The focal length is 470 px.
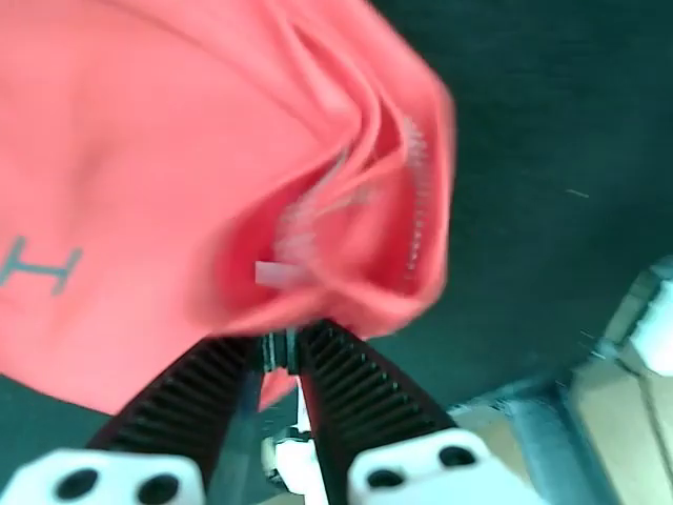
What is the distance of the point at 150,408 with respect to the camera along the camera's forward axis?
8.6 centimetres

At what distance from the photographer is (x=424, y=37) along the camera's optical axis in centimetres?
13.5

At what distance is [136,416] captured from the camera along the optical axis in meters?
0.084

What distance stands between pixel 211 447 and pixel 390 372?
3.8 centimetres

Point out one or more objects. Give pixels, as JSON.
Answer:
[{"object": "red shirt", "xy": [159, 158]}]

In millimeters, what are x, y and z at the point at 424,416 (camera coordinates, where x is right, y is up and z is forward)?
(16, -31, 87)

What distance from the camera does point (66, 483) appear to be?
0.227ft

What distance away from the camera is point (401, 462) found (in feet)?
0.248

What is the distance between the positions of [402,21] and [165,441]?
0.117m

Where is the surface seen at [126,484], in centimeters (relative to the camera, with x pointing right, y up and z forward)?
(-3.0, -3.4, 6.8)

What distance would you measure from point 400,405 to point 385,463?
16mm

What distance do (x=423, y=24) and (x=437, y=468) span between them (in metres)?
0.113

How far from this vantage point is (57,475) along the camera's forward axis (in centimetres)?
6.9

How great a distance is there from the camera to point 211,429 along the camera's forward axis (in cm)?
8.7

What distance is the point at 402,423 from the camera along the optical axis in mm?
87
